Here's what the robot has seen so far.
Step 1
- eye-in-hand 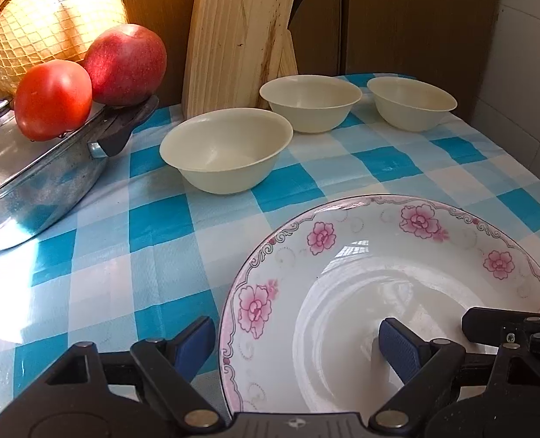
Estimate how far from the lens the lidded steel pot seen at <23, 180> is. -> 0.205 meters
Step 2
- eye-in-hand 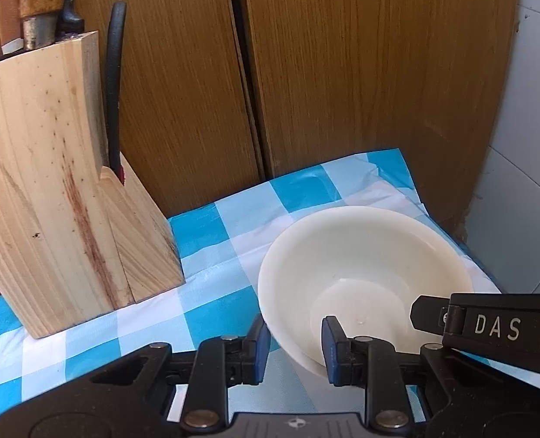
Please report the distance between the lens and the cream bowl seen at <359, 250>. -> 0.184 meters
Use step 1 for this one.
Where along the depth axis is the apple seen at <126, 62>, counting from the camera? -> 0.239 meters
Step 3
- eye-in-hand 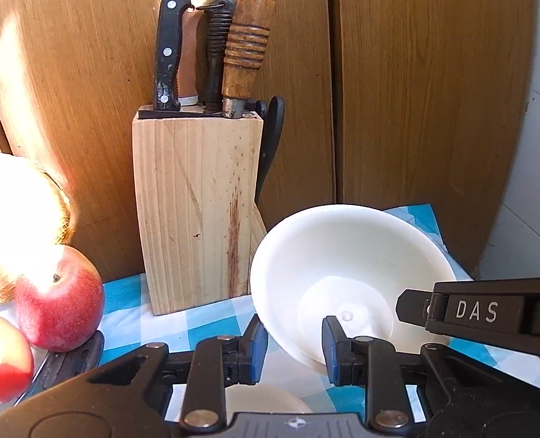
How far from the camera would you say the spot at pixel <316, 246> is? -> 0.187 meters
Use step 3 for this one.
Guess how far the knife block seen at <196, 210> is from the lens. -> 0.295 meters
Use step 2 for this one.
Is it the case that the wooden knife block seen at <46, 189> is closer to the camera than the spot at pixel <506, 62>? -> yes
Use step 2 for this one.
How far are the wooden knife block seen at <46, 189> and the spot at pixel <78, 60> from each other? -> 0.079 meters
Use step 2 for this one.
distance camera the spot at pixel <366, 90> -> 0.294 meters
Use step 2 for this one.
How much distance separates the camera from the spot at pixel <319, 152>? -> 0.322 meters
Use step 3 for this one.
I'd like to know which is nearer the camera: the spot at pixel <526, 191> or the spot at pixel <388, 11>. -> the spot at pixel <388, 11>
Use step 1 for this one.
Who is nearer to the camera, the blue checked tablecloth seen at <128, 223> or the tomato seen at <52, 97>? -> the tomato
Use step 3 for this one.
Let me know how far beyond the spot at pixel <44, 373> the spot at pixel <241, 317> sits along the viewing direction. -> 0.128 meters
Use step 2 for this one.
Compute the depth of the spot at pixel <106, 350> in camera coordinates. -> 0.209 meters
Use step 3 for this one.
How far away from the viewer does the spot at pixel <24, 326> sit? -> 0.190 meters
